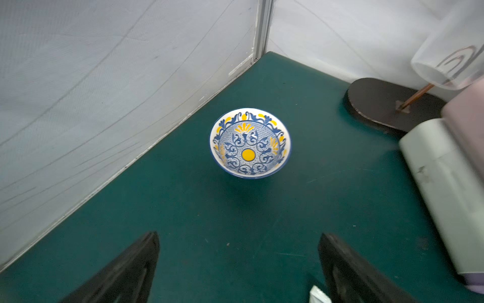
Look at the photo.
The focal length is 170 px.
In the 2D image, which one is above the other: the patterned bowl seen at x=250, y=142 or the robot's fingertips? The patterned bowl seen at x=250, y=142
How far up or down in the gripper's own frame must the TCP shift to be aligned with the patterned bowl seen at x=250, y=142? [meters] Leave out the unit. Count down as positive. 0.038
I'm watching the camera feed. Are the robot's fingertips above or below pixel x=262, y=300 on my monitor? Above
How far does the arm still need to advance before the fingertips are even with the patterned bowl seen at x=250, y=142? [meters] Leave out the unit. 0.208
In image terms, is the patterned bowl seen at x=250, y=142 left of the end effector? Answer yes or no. No
